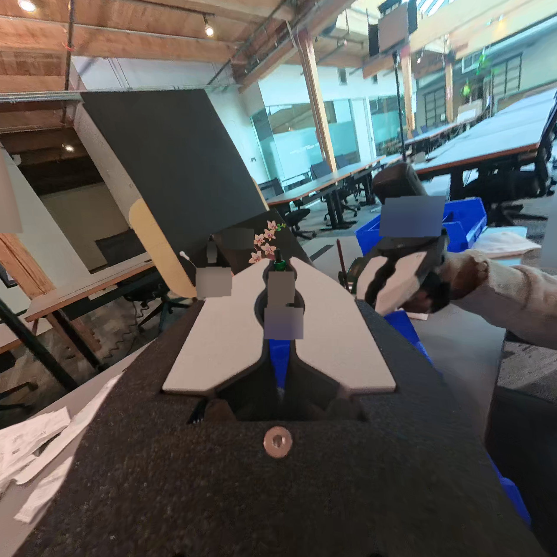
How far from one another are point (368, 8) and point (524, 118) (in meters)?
4.371

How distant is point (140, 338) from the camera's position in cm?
232.4

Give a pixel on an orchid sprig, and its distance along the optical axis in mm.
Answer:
[267, 234], 565 mm

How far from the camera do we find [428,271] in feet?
0.780

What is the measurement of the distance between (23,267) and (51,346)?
4.816ft

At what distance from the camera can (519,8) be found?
4.241 metres

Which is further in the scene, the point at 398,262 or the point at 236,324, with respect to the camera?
the point at 398,262

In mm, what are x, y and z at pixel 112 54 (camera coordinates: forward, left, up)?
(3298, 2321, 3129)

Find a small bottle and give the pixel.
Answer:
(279,266)

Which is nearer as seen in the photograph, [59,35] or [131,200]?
[59,35]

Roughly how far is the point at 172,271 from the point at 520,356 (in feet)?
3.720

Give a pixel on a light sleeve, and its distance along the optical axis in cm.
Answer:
(500, 297), 28.2 cm

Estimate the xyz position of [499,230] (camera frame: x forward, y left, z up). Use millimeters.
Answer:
(657, -614, 134)

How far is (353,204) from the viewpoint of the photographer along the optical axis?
187.76 inches

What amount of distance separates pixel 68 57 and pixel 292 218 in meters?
3.304

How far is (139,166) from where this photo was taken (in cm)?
50.3

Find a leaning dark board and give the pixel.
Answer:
[167, 166]

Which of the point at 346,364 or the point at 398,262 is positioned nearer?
the point at 346,364

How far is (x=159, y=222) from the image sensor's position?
1.671 feet

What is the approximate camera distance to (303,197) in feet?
9.111

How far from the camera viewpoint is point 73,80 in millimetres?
3649

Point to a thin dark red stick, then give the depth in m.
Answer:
(341, 261), 0.603 m
